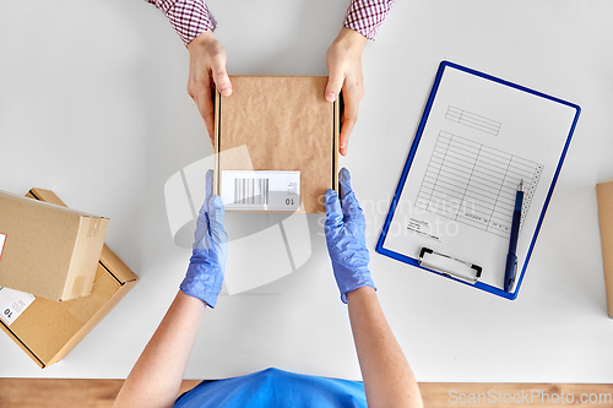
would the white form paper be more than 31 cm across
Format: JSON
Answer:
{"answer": false}
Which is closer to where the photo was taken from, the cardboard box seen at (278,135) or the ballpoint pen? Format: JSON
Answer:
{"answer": "cardboard box"}
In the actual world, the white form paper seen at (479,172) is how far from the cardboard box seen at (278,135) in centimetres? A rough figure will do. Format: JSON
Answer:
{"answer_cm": 32}
